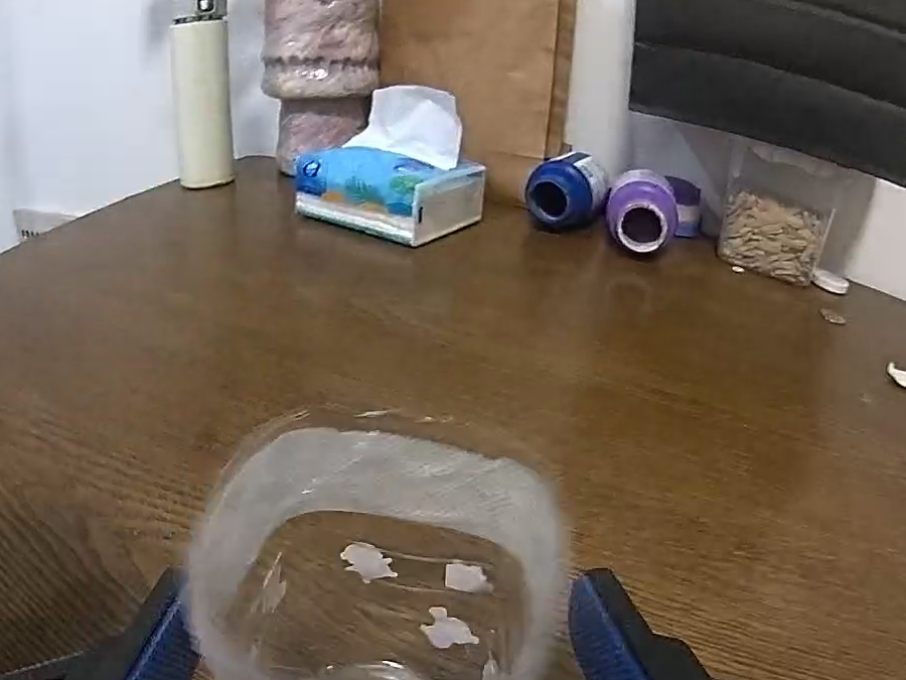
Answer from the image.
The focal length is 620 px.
If the arm drove the camera straight at either of the purple bottle at pixel (641, 210) or the cup at the same speed, which would leave less time to stop before impact?
the cup
Viewed in portrait after a clockwise quarter-turn, does the black bag at pixel (781, 19) lie toward the bottom or top?
bottom
If both were identical tools, which would look smaller to this wrist camera, the cup or the purple bottle at pixel (641, 210)?
the purple bottle
To slide the purple bottle at pixel (641, 210) toward the centre of the photo, which side of it should I push, left or right?
right
Putting the cup and the purple bottle at pixel (641, 210) in a lunchbox without changing their sideways order in the image, on which side does the cup end up: right or left?
left
